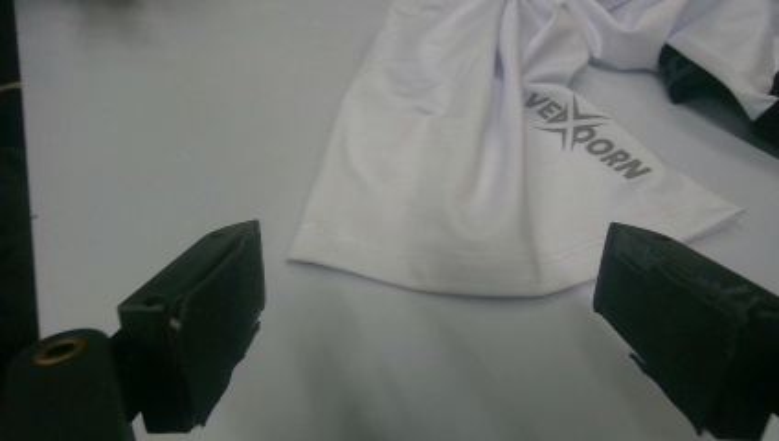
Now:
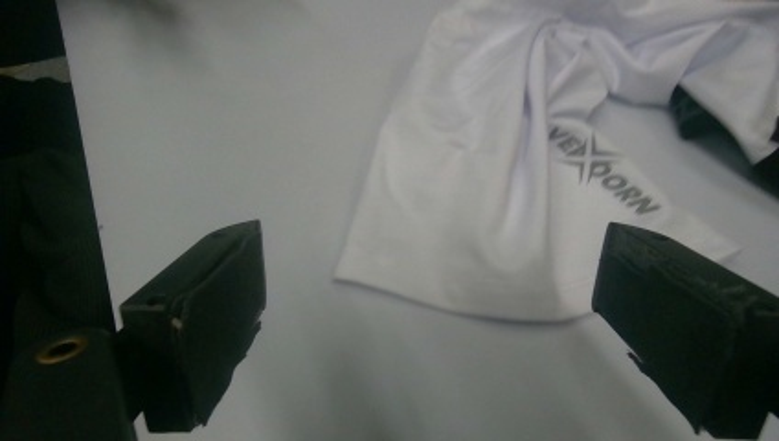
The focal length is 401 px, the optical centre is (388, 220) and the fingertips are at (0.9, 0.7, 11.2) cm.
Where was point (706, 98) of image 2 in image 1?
[696, 53]
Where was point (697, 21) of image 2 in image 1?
out of view
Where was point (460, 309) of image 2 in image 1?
[429, 287]
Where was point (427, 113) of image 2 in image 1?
[390, 80]
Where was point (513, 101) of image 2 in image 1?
[482, 62]
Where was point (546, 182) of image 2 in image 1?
[521, 144]
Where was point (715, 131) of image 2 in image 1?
[708, 91]
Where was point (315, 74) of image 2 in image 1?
[275, 52]
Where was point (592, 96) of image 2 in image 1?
[573, 60]
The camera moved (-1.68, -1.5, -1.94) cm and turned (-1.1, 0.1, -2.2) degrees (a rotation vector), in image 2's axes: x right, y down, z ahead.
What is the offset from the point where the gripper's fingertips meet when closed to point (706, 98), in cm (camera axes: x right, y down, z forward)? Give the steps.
Match in image 1: (696, 53)
Lens distortion: small
Without the rotation = (696, 53) rotated by (1.1, -0.1, 2.2) degrees = (704, 56)
Shift in y = 56 - 98 = -42 px
Pixels from centre = 56 - 220 = -164 px
Depth = (focal length * move down - pixels from centre * move ahead) / shift = (401 * (-1.5) - (-164) * (-1.94)) / (-42) = (-601.5 - 318.16) / (-42) = -919.66 / (-42) = 21.9 cm
Right of the camera ≈ 17.6 cm
Down from the camera ≈ -6.7 cm
From the fingertips = (right, down, depth) - fingertips = (17.6, -6.7, 21.9) - (0.9, 0.7, 11.2) = (16.7, -7.4, 10.7) cm
Would the fingertips close on that exact spot? no
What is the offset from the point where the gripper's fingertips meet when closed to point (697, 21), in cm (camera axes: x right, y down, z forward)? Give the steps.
Match in image 1: out of view, so can't triangulate
Depth by eye ≈ 24.2 cm
Right of the camera ≈ 18.8 cm
Down from the camera ≈ -12.1 cm
From the fingertips = (right, down, depth) - fingertips = (18.8, -12.1, 24.2) - (0.9, 0.7, 11.2) = (17.9, -12.8, 13.0) cm
Would the fingertips close on that exact spot? no
